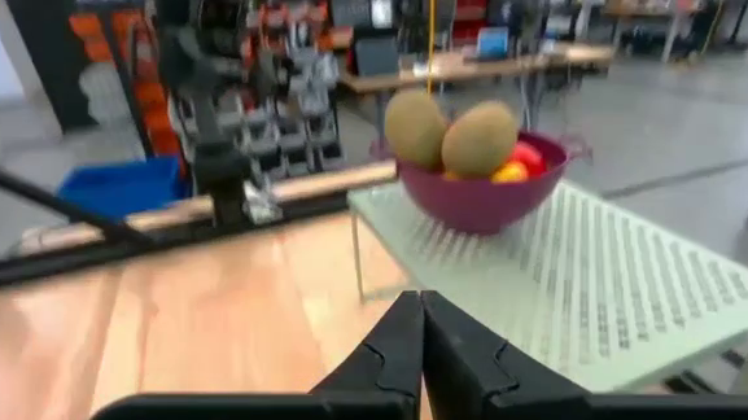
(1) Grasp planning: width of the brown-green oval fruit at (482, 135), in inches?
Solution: 1.9 inches
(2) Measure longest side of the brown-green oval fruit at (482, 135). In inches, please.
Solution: 2.7 inches
